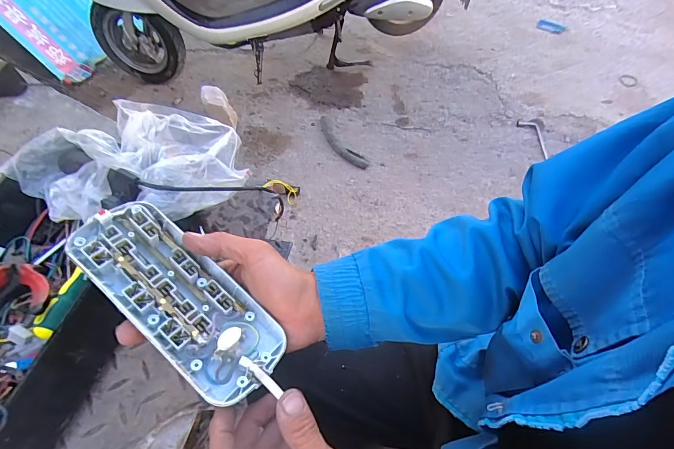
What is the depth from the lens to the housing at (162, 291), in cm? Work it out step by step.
Edges: (94, 215), (278, 398)
True size across the line of sight ≈ 21.5 cm
Size in pixels = sqrt((278 - 94)^2 + (398 - 215)^2) = 260 px
Focal length ≈ 380 px
Distance = focal length * true size / size in pixels = 380 * 21.5 / 260 = 31.4 cm
